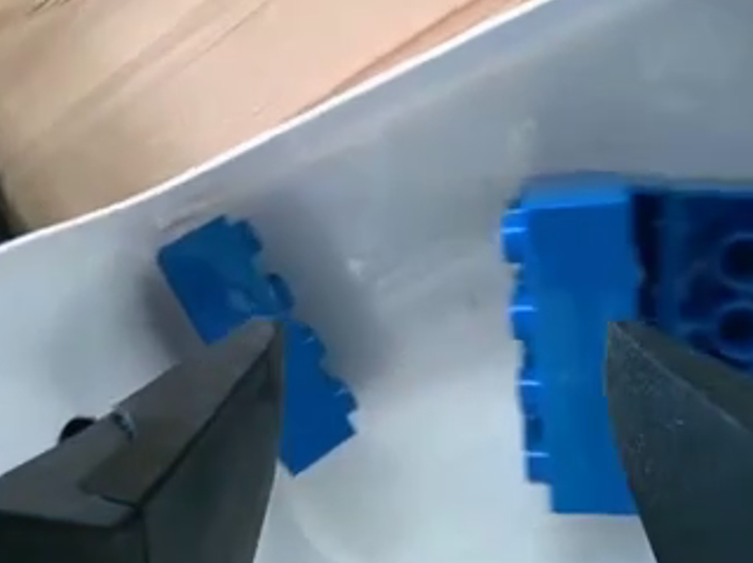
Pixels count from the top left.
Q: To aim the TCP right at the white bin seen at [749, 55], is that up or down in the image?
A: up
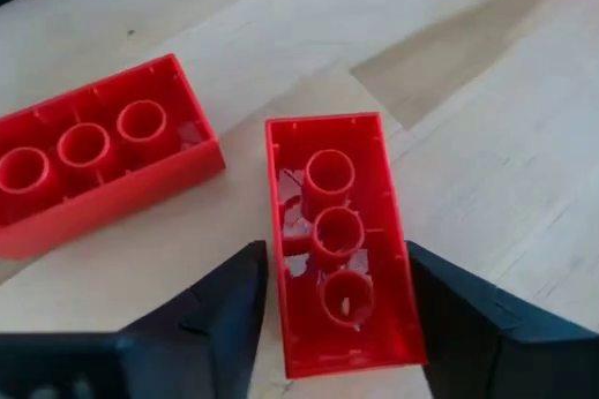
Q: To aim the TCP right at the glossy red plastic block seen at [74, 162], is that up or down in the image?
A: up
